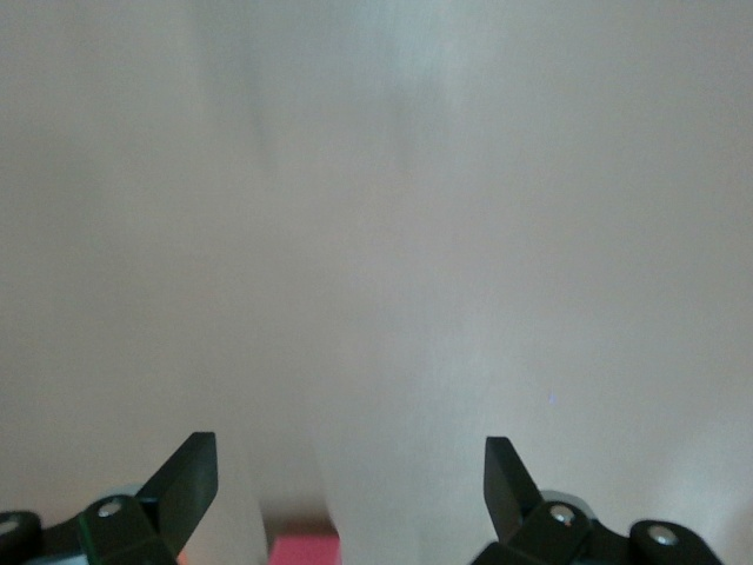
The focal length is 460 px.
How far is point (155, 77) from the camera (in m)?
0.34
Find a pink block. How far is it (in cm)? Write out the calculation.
Location: (288, 544)
Endpoints: (273, 549), (339, 549)
Apparent size = 339 - 273 = 66 px
Physical size ~ 6.0 cm
Distance from the camera = focal length * physical size / apparent size = 460 * 6.0 / 66 = 41.8 cm
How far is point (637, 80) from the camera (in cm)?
32.3
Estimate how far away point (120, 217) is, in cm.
36.0
